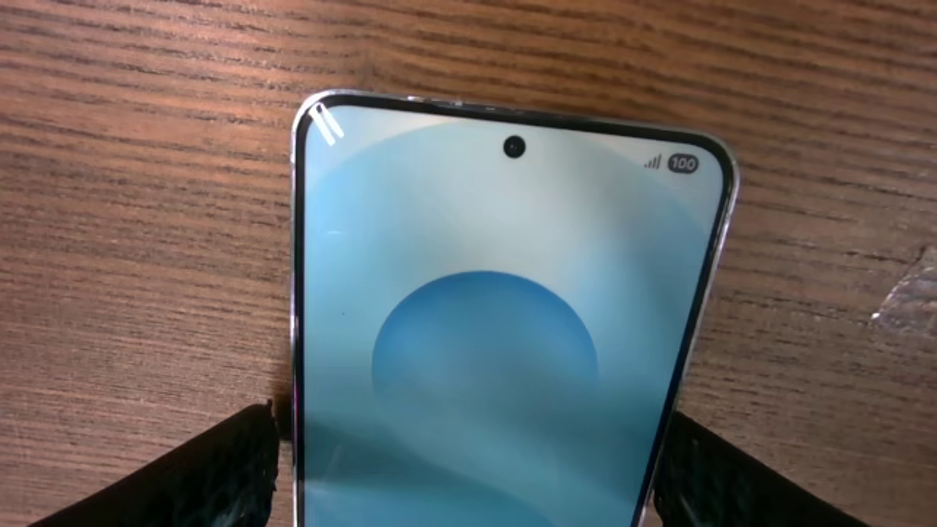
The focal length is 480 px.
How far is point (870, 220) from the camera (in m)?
0.083
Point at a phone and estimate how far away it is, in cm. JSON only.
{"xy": [508, 232], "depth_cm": 7.8}
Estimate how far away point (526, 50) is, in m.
0.077
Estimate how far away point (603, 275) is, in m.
0.081
